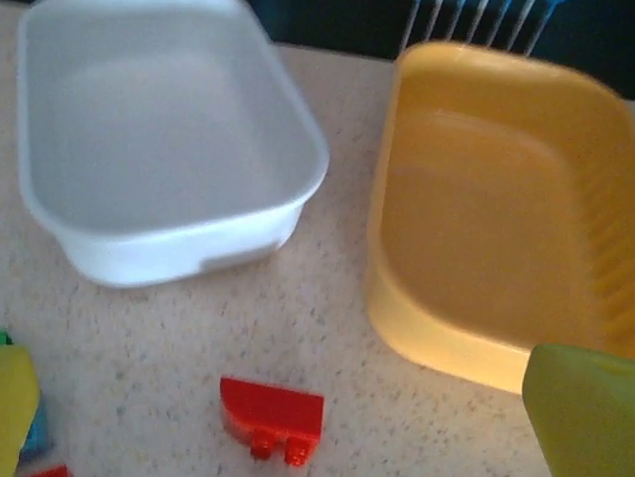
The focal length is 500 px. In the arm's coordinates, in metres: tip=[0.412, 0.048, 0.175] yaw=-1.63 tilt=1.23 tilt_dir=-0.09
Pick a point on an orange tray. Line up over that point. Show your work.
Orange tray: at (520, 230)
Spot straight below the gripper: below the picture
Offset right in the picture ≈ 0.184 m
Offset up in the picture ≈ 0.174 m
Picture right, in the arm's axes = (cos(yaw), sin(yaw)) = (cos(-1.63), sin(-1.63)) = (-0.059, -0.998)
Picture up, in the arm's axes = (-sin(yaw), cos(yaw)) = (0.998, -0.059)
Move = offset right * picture right + offset up * picture up = 0.184 * (-0.059, -0.998) + 0.174 * (0.998, -0.059) = (0.163, -0.194) m
Goal = tip + move = (0.412, 0.048) + (0.163, -0.194) = (0.575, -0.146) m
Length of the move = sqrt(0.163^2 + (-0.194)^2) = 0.253 m
Lined up to begin with (within 0.02 m)? 0.253 >= 0.02, so no
